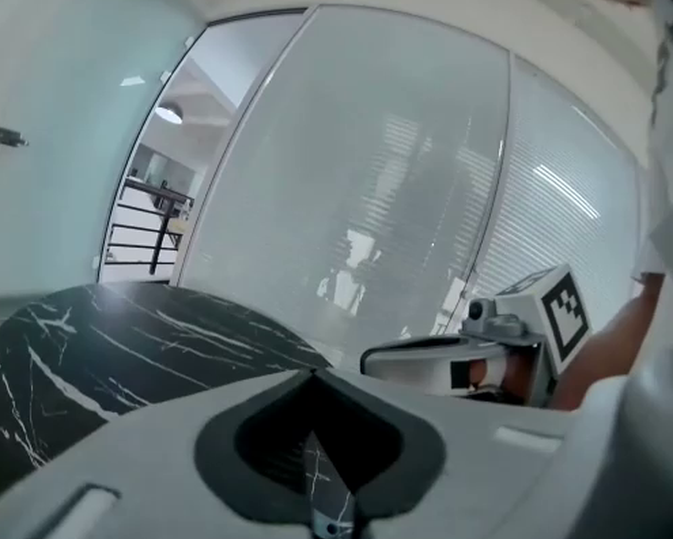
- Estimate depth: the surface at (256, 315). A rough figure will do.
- Roughly 70 cm.
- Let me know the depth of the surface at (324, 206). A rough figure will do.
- That's 75 cm.
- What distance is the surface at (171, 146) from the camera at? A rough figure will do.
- The camera is 248 cm from the surface at (171, 146).
